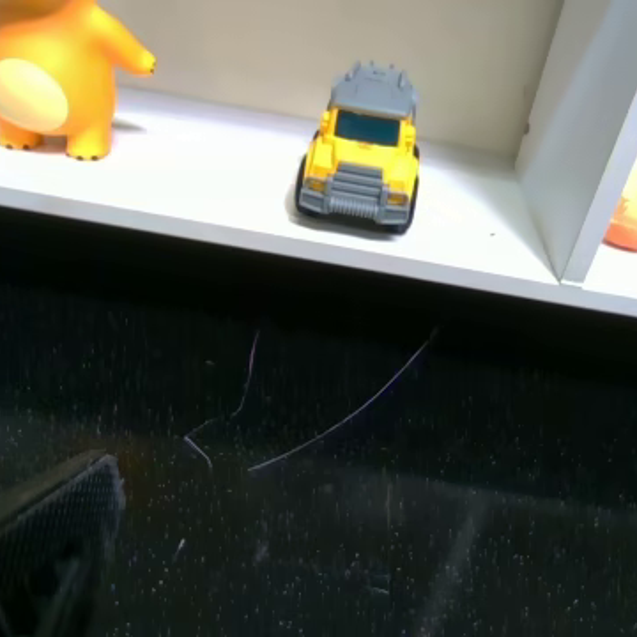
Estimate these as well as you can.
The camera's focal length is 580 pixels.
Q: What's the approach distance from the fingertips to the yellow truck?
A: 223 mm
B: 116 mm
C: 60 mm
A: A
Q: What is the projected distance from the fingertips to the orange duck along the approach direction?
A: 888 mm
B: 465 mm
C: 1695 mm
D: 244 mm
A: D
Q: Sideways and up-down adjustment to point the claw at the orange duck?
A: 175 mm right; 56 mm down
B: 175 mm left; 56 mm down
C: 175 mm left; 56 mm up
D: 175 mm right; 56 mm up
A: C
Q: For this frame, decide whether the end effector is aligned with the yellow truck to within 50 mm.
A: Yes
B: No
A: A
